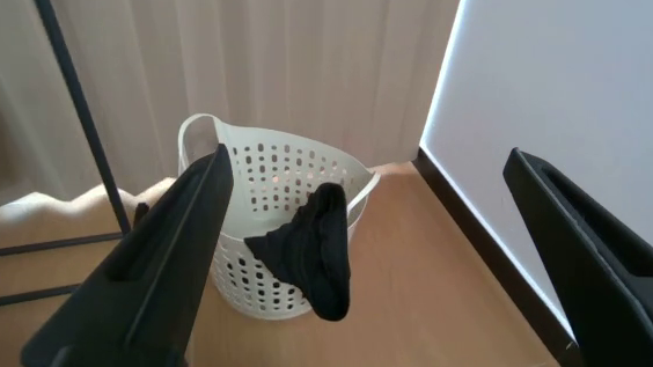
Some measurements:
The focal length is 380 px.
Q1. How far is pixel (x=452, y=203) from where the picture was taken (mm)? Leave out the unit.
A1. 1235

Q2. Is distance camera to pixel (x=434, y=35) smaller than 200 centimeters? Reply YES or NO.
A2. YES

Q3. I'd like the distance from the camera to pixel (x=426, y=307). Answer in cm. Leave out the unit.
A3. 96.2

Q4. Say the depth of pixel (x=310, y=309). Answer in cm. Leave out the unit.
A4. 93.4

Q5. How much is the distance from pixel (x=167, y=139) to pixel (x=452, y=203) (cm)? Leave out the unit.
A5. 92.0

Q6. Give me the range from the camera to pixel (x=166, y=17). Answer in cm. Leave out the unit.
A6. 89.1

